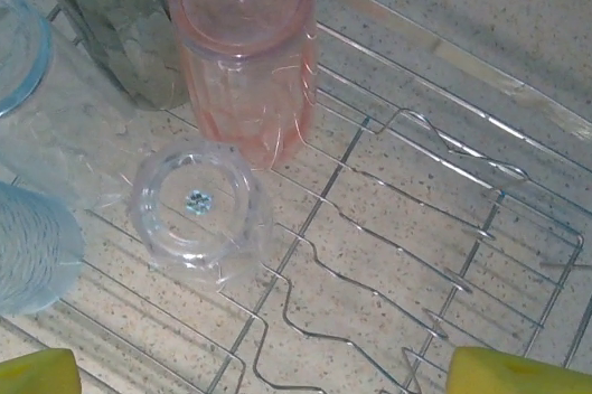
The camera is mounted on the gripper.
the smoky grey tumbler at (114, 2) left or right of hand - left
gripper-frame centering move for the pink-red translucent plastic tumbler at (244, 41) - left 0.6 centimetres, up 5.5 centimetres
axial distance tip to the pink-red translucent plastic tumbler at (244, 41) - 11.7 centimetres
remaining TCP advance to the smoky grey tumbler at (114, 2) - 15.2 centimetres
